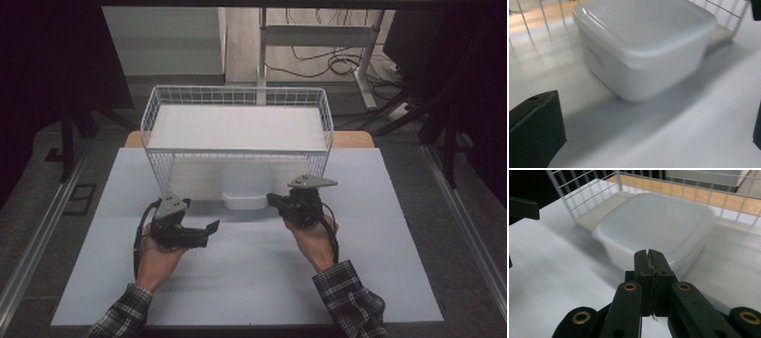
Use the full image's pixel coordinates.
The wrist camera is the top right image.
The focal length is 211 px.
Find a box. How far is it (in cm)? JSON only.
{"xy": [645, 43], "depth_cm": 17.3}
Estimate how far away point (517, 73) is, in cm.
23.1
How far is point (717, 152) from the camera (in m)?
0.20
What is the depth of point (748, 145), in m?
0.21
